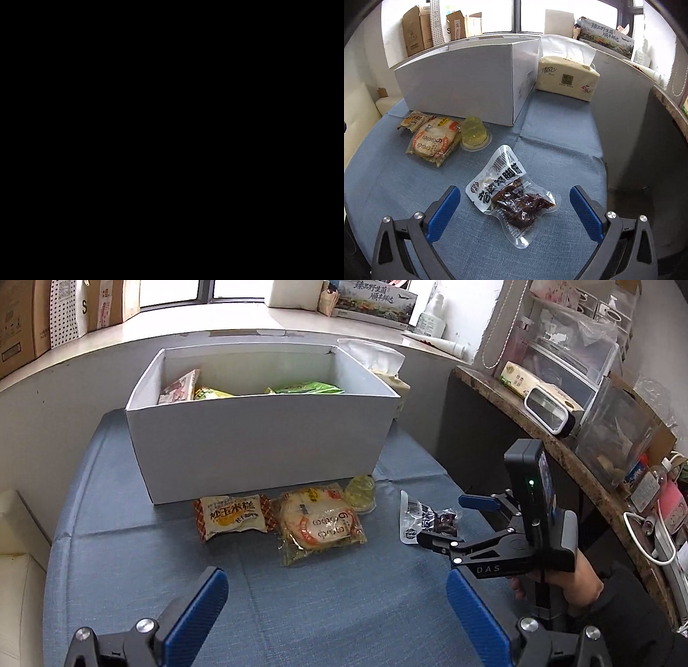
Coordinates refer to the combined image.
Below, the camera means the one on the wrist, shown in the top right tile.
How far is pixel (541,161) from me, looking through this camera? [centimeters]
16.0 cm
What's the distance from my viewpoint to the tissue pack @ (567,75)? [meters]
0.230 m
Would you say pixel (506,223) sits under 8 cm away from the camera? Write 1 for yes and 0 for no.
0
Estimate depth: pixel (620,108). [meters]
0.333 m
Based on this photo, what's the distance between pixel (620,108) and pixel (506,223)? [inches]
19.3 in
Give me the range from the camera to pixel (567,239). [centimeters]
10.1 cm
